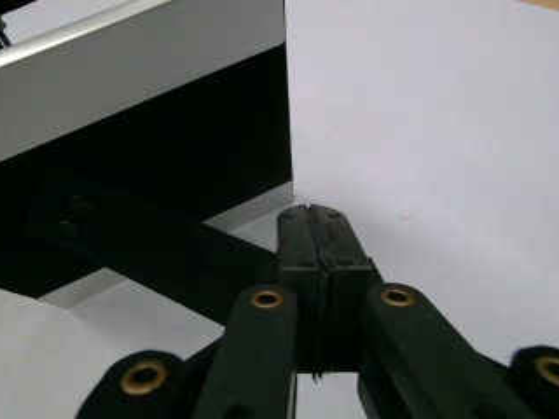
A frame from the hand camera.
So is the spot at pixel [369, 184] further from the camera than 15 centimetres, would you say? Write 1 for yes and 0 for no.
1

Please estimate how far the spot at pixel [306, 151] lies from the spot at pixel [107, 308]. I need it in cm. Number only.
16.5

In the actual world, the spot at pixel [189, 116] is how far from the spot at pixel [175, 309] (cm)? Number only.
11.7

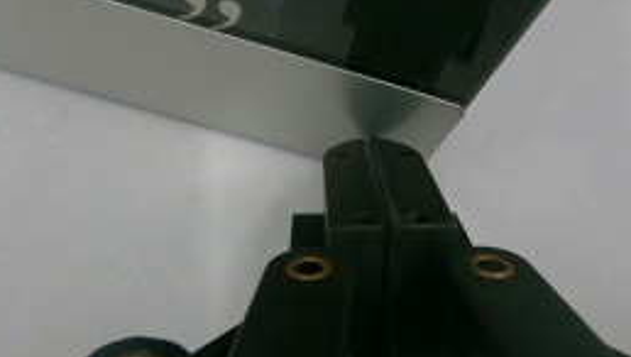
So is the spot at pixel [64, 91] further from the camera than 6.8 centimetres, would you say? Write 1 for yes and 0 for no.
1

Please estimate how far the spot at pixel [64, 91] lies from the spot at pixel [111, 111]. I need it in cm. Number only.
1.0

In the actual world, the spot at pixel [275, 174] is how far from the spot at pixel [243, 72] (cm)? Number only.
2.2

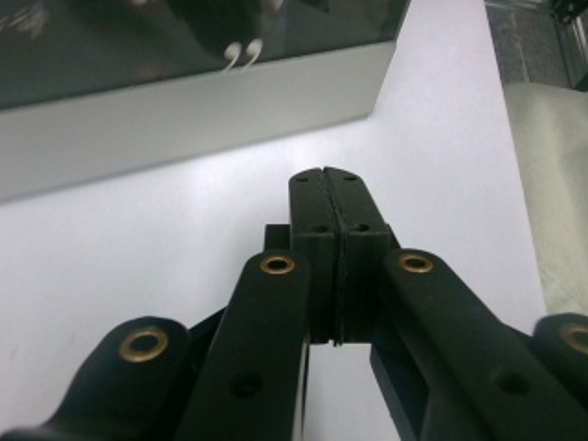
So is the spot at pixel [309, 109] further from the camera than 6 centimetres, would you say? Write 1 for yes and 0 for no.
1

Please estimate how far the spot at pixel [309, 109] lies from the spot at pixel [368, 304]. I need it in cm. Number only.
7.9

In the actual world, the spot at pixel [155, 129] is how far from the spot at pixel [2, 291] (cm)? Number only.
6.1

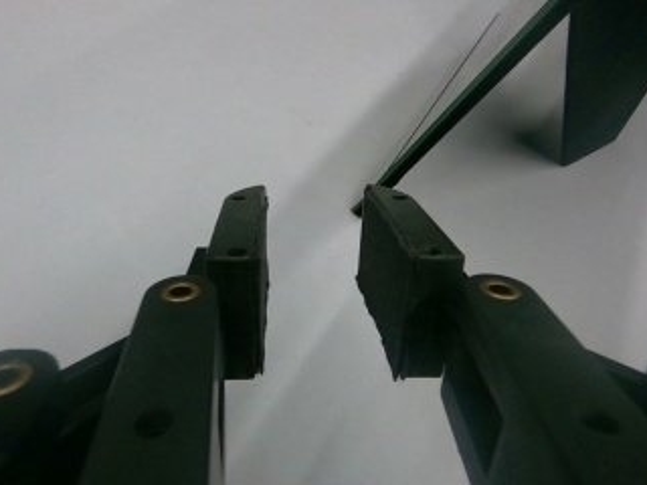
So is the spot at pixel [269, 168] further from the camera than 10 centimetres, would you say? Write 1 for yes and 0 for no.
1

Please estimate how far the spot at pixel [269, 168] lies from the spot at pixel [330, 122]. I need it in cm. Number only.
4.7

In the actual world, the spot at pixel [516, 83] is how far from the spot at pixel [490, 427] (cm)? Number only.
26.2

